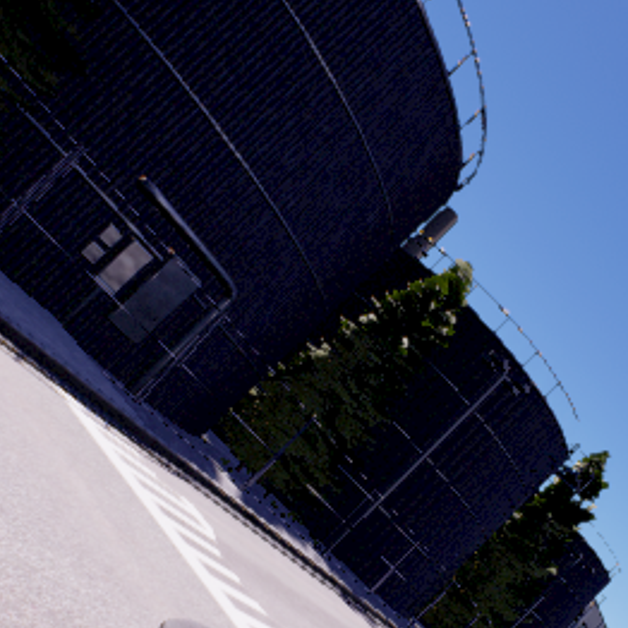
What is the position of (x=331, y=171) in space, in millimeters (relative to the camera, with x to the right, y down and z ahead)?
(610, -3608, 21865)

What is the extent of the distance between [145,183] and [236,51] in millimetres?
3758

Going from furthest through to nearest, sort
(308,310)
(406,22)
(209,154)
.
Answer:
(308,310) > (406,22) > (209,154)

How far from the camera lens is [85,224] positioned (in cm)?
1919

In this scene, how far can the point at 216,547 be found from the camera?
40.9 ft

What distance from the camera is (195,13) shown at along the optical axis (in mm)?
19398

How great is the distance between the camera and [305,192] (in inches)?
853

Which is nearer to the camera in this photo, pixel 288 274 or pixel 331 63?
pixel 331 63

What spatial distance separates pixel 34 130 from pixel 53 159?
66cm

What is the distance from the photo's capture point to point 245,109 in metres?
20.1

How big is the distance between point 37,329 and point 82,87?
21.2 feet

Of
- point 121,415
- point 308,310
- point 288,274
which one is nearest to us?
point 121,415

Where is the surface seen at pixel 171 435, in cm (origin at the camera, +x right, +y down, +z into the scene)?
(-361, 324, 2003)

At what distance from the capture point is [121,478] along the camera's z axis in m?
11.1

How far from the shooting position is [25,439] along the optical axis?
877cm

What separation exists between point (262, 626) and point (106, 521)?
3.03 m

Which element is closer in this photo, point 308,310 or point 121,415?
point 121,415

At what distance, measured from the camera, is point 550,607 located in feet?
165

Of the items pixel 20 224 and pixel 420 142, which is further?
pixel 420 142

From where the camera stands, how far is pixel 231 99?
65.3ft

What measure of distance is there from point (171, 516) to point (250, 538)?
5.47m

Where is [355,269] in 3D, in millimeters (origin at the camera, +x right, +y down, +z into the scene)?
(1465, -1231, 25483)

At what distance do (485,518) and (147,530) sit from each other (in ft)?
98.9
